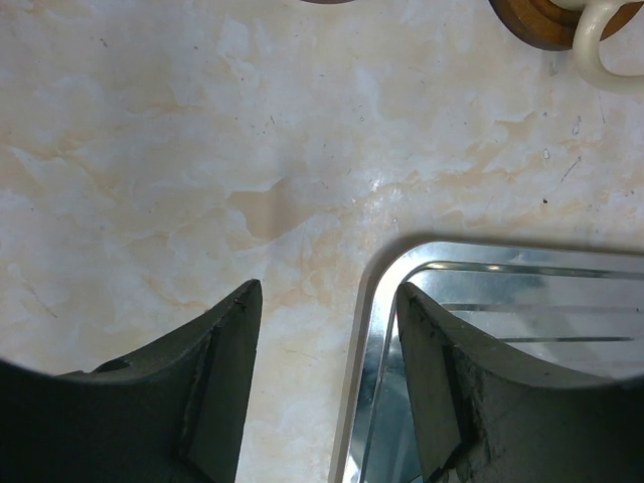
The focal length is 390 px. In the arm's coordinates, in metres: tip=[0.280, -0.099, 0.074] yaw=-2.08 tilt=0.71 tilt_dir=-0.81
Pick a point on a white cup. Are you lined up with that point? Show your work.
White cup: at (591, 62)
Spot straight below the gripper: (302, 256)
Offset right in the picture ≈ 0.141 m
Offset up in the picture ≈ 0.097 m
Picture right, in the arm's axes = (cos(yaw), sin(yaw)) = (cos(-2.08), sin(-2.08)) = (-0.487, -0.873)
Picture up, in the arm's axes = (-sin(yaw), cos(yaw)) = (0.873, -0.487)
Move = offset right × picture right + offset up × picture up = 0.141 × (-0.487, -0.873) + 0.097 × (0.873, -0.487) = (0.016, -0.170) m
New position = tip + move = (0.280, -0.099) + (0.016, -0.170) = (0.296, -0.269) m
Length of the move = √(0.016² + (-0.170)²) = 0.171 m
Lined up (within 0.02 m)? 0.171 ≥ 0.02, so no
